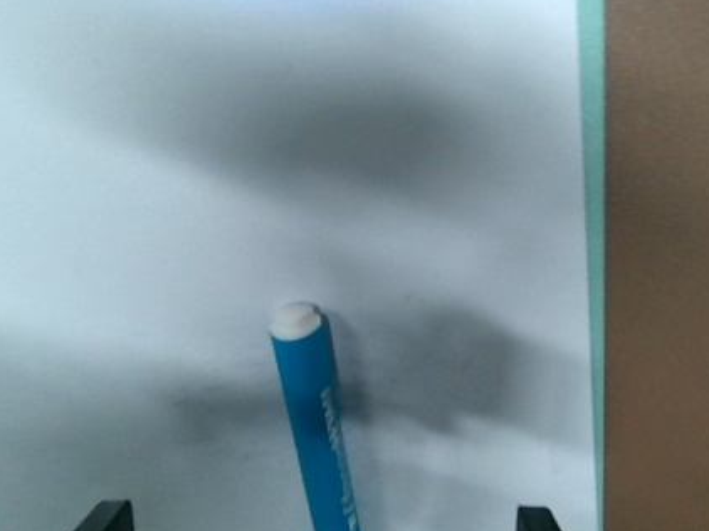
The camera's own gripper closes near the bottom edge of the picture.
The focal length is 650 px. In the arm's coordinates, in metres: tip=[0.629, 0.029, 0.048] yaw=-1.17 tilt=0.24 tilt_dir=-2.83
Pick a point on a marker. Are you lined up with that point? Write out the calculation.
Marker: pixel (323, 459)
Going straight down, the gripper lands at: (339, 438)
Error right in the image ≈ -0.006 m
Error up in the image ≈ -0.006 m
Image right, in the arm's axes = (cos(yaw), sin(yaw)) = (cos(-1.17), sin(-1.17)) = (0.390, -0.921)
Image up, in the arm's axes = (-sin(yaw), cos(yaw)) = (0.921, 0.390)
Move = error right × image right + error up × image up = -0.006 × (0.390, -0.921) + (-0.006) × (0.921, 0.390) = (-0.008, 0.003) m
New position = tip + move = (0.629, 0.029) + (-0.008, 0.003) = (0.621, 0.032) m
Length of the move = √((-0.008)² + 0.003²) = 0.009 m
Lined up (within 0.02 m)? 0.009 < 0.02, so yes
